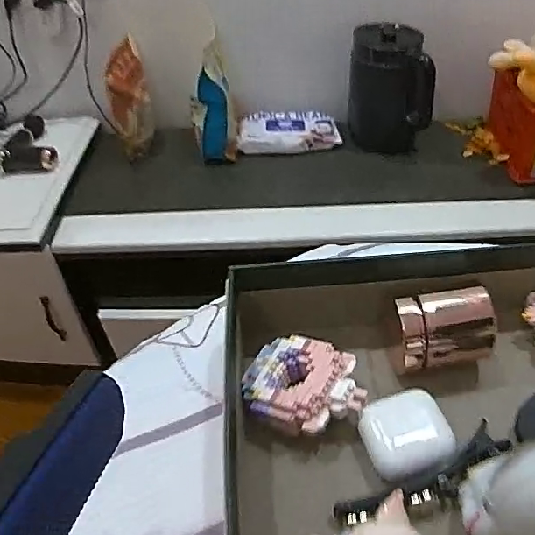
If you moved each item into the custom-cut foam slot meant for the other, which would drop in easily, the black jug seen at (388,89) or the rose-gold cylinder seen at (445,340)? the rose-gold cylinder
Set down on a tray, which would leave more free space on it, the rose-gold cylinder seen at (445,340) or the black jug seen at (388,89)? the rose-gold cylinder
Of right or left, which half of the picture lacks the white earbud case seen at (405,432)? left
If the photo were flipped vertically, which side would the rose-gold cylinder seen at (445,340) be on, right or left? right
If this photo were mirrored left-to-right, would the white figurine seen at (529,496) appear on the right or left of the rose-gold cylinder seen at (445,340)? left
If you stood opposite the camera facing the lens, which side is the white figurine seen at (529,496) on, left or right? left
